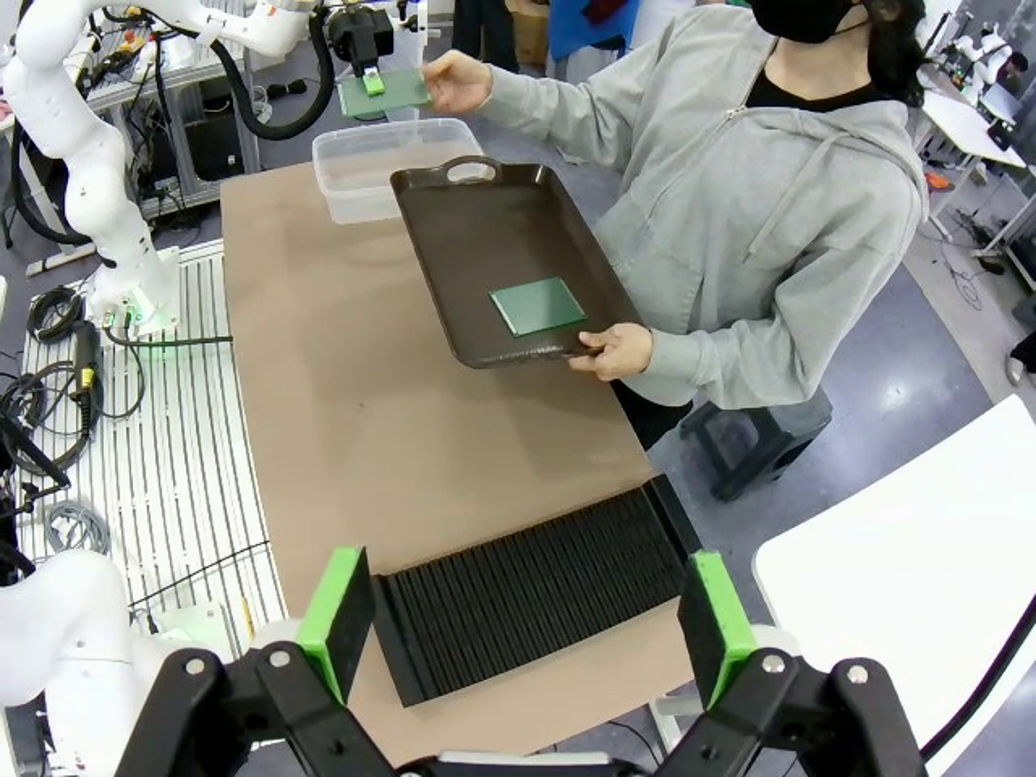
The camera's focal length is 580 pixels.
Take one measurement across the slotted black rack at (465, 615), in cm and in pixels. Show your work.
Real size ~ 17.6 cm
Opposite edges: (518, 531), (559, 649)
Size in pixels = sqrt((559 - 518)**2 + (649 - 531)**2) = 125 px
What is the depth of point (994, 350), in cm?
270.9
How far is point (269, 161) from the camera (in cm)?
234.1
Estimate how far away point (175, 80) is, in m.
1.508
